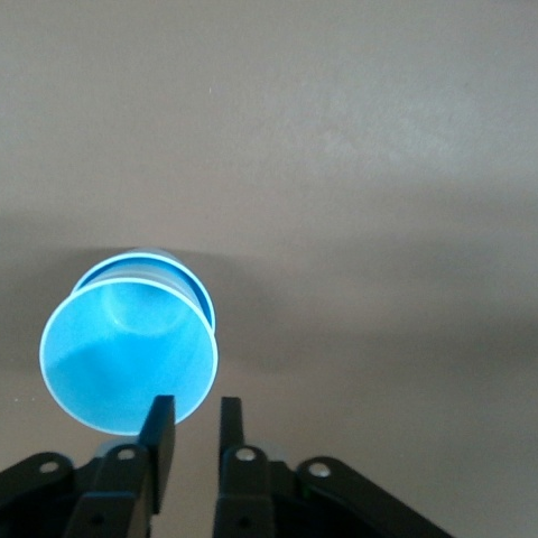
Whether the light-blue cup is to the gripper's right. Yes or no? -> No
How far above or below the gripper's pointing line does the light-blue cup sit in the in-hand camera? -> Up by 1.1 cm
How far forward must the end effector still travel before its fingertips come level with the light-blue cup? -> Around 11.3 cm
